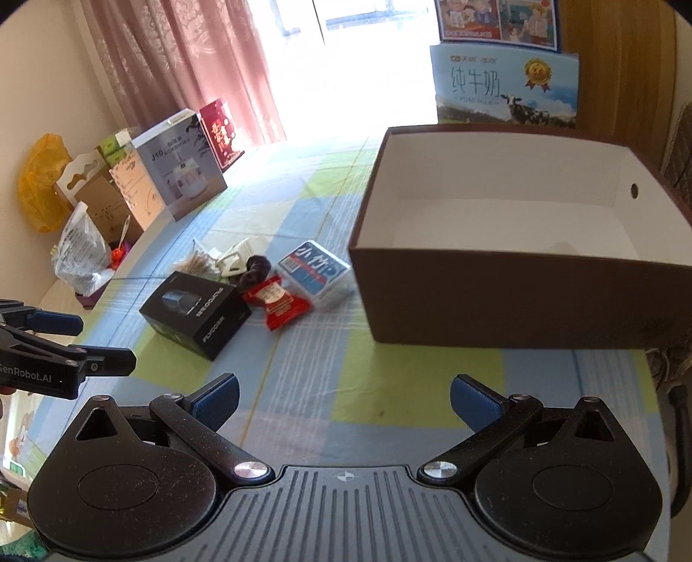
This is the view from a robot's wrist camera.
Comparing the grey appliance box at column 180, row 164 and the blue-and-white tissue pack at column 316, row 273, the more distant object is the grey appliance box.
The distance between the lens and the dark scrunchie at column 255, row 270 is 378 mm.
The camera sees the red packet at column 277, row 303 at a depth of 342 mm.
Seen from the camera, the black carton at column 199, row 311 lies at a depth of 329 mm.
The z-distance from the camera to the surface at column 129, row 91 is 1324 mm.
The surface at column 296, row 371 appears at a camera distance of 307 mm.
